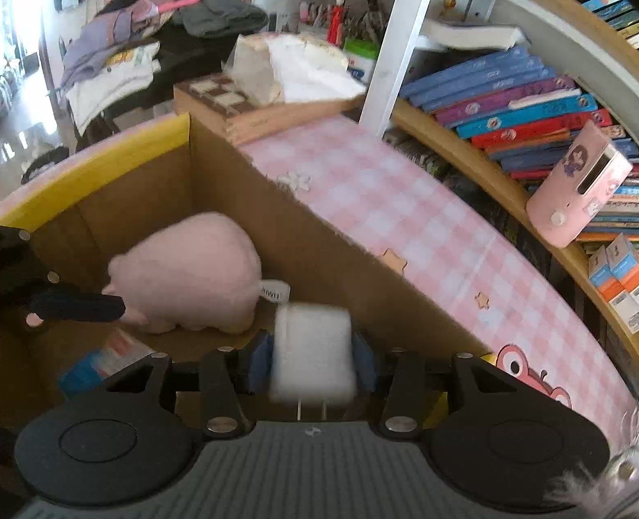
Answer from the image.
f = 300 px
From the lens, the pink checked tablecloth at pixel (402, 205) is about 0.347m away.
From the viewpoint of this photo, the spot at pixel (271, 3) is 0.515m away.
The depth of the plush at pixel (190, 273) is 0.169m.
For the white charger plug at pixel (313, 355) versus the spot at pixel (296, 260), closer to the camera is the white charger plug at pixel (313, 355).
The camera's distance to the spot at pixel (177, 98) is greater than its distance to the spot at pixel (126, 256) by 0.185m.
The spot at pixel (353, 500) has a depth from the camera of 0.036m.
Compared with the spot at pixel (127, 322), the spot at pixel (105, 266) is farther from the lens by 0.037m.
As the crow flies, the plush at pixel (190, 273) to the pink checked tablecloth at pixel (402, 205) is 0.260m.
